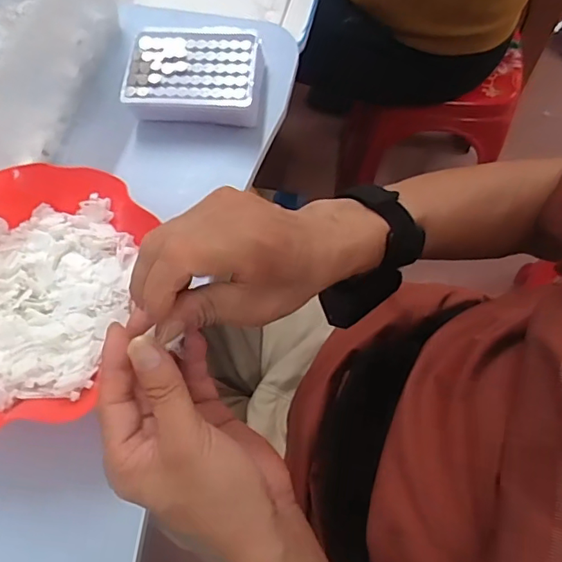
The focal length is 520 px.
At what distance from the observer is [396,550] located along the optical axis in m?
0.317

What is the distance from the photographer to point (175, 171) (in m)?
0.535

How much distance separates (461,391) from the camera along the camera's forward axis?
0.335 metres

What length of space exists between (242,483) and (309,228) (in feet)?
0.477

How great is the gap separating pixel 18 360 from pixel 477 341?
336 mm

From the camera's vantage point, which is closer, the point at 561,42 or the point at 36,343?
the point at 36,343

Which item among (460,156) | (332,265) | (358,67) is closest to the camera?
(332,265)

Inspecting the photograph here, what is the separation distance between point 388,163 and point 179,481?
124.9cm

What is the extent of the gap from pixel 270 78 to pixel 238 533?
457 mm

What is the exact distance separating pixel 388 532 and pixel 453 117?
76.7 cm

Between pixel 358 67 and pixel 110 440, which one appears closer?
pixel 110 440

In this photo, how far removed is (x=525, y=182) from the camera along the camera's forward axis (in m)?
0.394

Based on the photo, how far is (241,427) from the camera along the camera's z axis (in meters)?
0.320

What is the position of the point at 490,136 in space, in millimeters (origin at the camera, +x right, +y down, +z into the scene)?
(385, -266, 950)

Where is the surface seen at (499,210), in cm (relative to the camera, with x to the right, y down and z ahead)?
(16.4, -5.3, 38.8)

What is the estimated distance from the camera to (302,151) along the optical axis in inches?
52.60

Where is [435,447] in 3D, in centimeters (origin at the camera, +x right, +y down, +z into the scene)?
(9.8, 10.6, 32.9)

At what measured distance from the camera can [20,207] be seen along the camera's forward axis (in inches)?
18.08

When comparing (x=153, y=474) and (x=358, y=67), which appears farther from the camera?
(x=358, y=67)

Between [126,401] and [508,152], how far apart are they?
61.94 inches

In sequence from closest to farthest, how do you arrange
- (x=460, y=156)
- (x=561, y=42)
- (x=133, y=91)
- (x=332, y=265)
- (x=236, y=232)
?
(x=236, y=232), (x=332, y=265), (x=133, y=91), (x=460, y=156), (x=561, y=42)

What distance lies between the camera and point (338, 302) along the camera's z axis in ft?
1.241

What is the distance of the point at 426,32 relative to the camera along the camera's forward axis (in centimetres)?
72.5
